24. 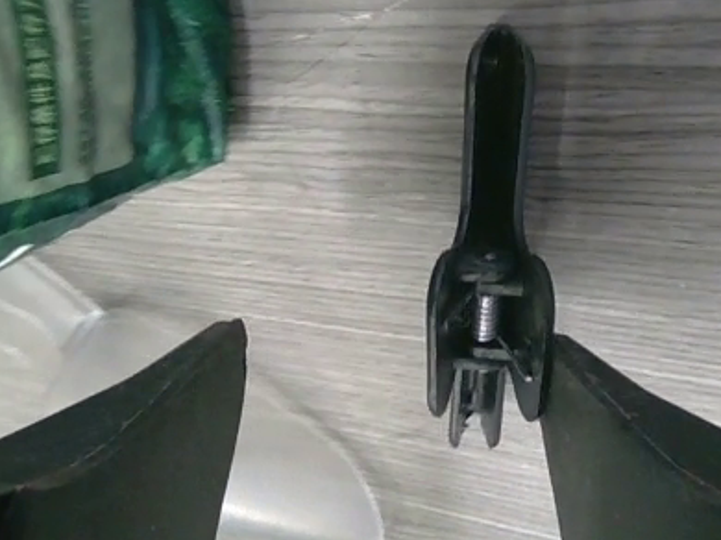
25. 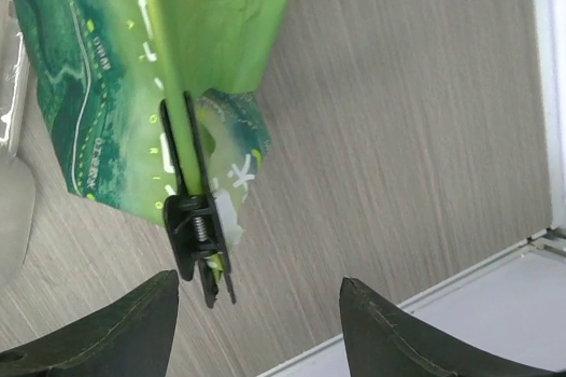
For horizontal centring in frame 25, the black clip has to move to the right.
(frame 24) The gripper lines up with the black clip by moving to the right.
